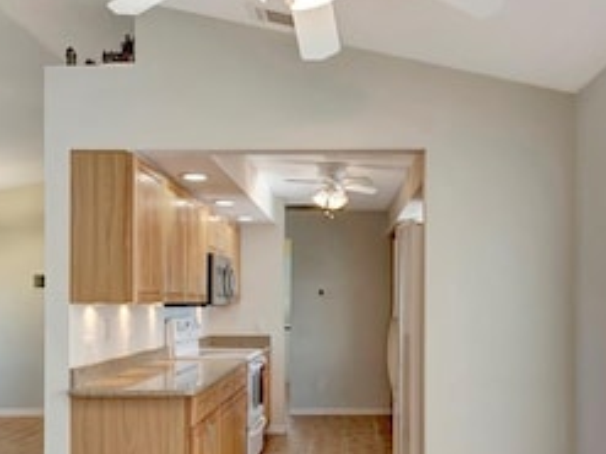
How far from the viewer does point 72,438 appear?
3.59 meters

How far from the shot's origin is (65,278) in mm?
3747

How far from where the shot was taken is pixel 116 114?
3.77 meters

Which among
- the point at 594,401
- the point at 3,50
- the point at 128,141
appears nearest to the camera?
the point at 594,401

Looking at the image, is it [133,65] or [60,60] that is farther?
[60,60]

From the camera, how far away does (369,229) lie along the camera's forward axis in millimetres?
8540

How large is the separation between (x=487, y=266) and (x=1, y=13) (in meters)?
3.24

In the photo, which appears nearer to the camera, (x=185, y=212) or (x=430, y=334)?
(x=430, y=334)

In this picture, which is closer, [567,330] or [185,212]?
[567,330]

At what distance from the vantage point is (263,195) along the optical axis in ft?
20.9

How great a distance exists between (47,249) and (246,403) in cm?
220

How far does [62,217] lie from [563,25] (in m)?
2.70

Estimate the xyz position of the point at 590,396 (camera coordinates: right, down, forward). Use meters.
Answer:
(1.47, 0.87, 3.21)

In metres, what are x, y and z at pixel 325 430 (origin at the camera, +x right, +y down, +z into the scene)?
(0.26, 2.26, 7.10)

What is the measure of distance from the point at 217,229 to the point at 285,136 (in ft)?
8.88

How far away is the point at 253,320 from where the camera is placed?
717 centimetres

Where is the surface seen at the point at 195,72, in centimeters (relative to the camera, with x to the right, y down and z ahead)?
(-56, -81, 374)

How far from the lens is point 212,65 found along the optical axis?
3.74 meters

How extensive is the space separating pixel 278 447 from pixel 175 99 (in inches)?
149

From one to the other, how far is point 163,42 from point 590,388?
2.90 meters

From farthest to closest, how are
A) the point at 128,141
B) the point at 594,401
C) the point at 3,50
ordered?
the point at 3,50, the point at 128,141, the point at 594,401

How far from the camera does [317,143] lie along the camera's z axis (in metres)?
3.67

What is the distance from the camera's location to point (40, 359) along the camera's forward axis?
8207 millimetres
